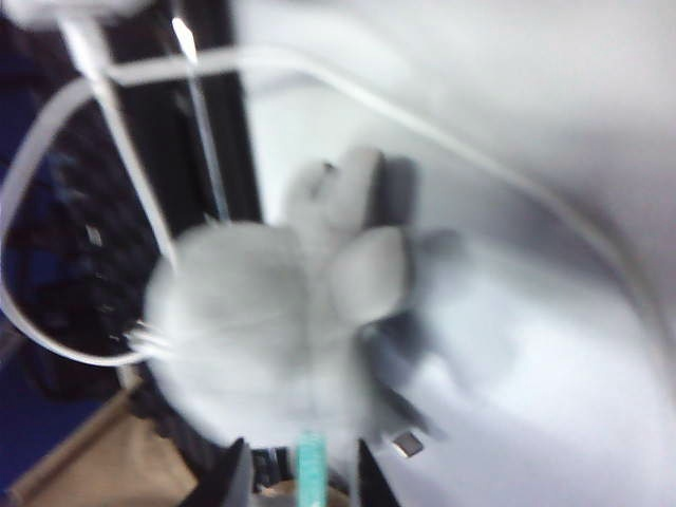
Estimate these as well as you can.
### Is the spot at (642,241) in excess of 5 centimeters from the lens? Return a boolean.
True

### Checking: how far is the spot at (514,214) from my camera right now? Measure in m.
0.11 meters

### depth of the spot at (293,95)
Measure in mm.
164 millimeters

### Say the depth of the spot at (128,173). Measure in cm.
20 centimeters

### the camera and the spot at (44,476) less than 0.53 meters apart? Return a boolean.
True

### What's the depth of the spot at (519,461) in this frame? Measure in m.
0.13 meters

